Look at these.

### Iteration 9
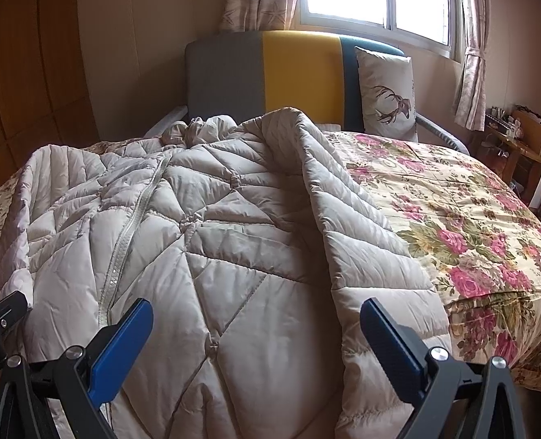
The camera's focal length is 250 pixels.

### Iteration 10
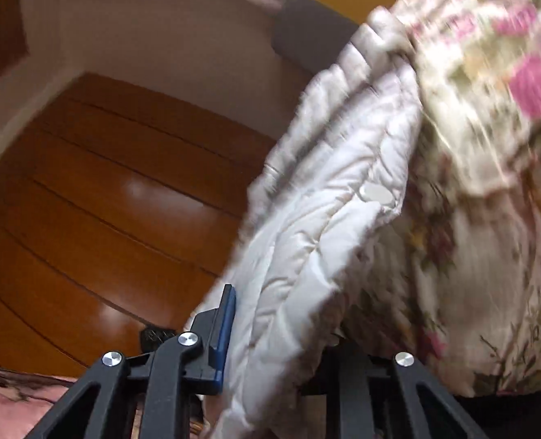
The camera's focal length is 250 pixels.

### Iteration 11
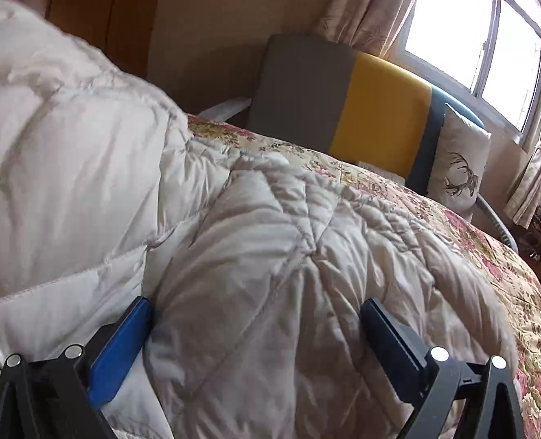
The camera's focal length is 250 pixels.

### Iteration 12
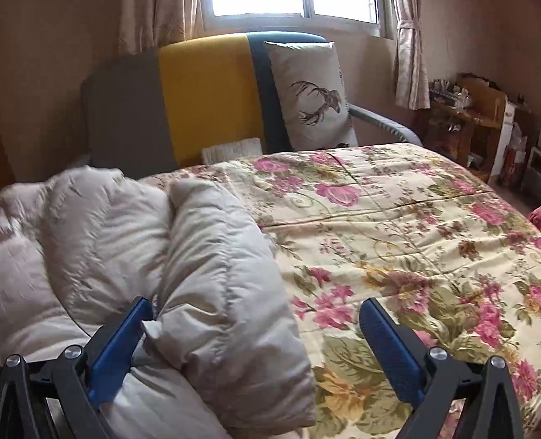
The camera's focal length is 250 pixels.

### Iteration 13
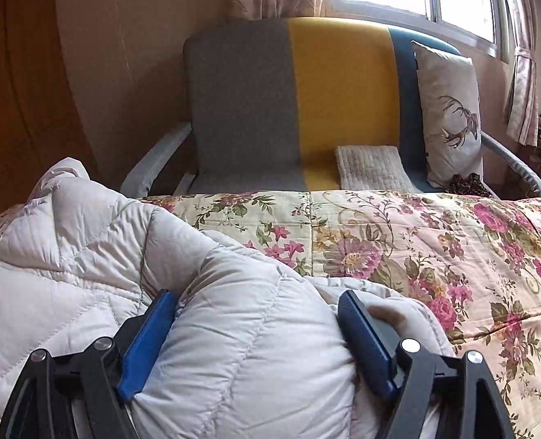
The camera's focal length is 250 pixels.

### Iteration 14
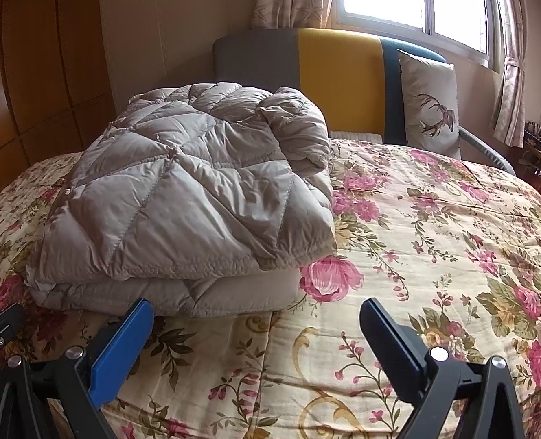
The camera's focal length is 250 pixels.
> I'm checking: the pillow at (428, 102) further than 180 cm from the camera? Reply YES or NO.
NO
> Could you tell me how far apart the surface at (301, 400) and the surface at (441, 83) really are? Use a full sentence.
A string stretched from the surface at (301, 400) to the surface at (441, 83) would measure 122.6 cm.
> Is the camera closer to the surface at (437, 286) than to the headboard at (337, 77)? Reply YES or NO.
YES
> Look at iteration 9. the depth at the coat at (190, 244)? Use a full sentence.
From the lens, the coat at (190, 244) is about 20.0 cm away.
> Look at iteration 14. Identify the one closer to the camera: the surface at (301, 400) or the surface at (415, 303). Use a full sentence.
Between the surface at (301, 400) and the surface at (415, 303), the one that comes first in depth is the surface at (301, 400).
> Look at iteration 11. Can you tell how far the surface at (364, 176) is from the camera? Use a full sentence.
The camera sees the surface at (364, 176) at a depth of 44.4 cm.
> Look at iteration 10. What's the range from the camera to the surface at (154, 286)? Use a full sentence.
From where the picture was taken, the surface at (154, 286) is about 118.7 cm away.
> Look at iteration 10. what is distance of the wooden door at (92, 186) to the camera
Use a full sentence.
From where the picture was taken, the wooden door at (92, 186) is about 126.5 cm away.
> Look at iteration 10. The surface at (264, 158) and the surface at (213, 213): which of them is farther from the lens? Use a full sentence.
Between the surface at (264, 158) and the surface at (213, 213), the one lying at greater depth is the surface at (264, 158).
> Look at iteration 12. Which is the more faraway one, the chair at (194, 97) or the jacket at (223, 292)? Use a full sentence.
Seen from the camera, of the chair at (194, 97) and the jacket at (223, 292) the further one is the chair.
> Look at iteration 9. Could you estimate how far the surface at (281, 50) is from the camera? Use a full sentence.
Judging by eye, the surface at (281, 50) is 98.5 cm from the camera.
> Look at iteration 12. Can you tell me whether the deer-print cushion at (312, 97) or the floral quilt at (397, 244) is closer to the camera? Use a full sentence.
The nearer to the camera, of the deer-print cushion at (312, 97) and the floral quilt at (397, 244), is the floral quilt.
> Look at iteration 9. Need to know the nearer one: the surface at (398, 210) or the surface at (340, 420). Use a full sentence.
In the depth comparison of the surface at (398, 210) and the surface at (340, 420), the closer one is the surface at (340, 420).
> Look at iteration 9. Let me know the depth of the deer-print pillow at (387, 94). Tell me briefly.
The depth of the deer-print pillow at (387, 94) is 96.2 cm.
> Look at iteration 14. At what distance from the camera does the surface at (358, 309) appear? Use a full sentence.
The camera is separated from the surface at (358, 309) by 18.5 cm.
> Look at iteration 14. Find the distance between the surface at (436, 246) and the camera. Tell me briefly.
The scene depth at the surface at (436, 246) is 24.8 cm.
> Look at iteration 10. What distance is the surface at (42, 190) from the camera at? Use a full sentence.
From where the picture was taken, the surface at (42, 190) is about 112.1 cm away.
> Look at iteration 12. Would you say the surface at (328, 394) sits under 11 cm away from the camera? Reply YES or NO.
NO
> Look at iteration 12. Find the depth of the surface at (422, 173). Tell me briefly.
The surface at (422, 173) is at a depth of 40.0 cm.
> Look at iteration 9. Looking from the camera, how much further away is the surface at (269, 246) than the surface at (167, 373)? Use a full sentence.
Along the viewing axis, the surface at (269, 246) lies beyond the surface at (167, 373) by 7.5 cm.
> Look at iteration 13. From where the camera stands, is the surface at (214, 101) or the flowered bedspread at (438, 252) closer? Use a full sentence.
Of the surface at (214, 101) and the flowered bedspread at (438, 252), nearest the camera position is the flowered bedspread at (438, 252).
